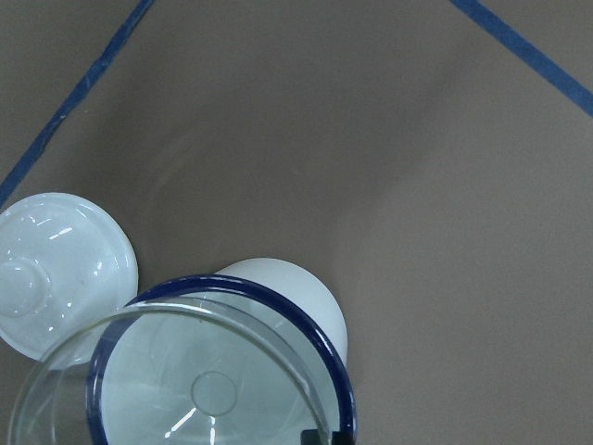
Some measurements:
distance from camera to the spot at pixel (217, 405)?
176 millimetres
please estimate depth for the spot at pixel (411, 192)
250 millimetres
What's the distance from my viewpoint to the white domed lid at (56, 268)?
254 millimetres
